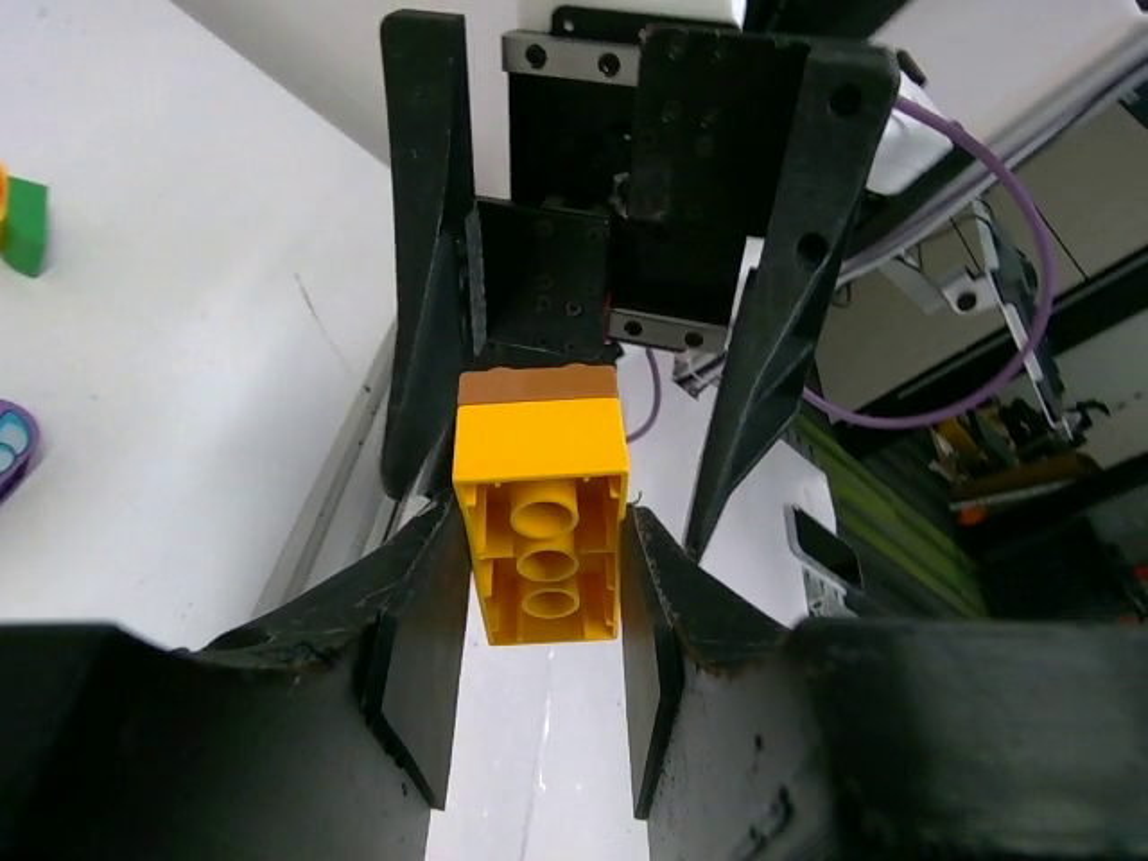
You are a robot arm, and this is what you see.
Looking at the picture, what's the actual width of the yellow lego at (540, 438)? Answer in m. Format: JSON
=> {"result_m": 0.030}
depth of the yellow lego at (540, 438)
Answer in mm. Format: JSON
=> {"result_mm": 131}
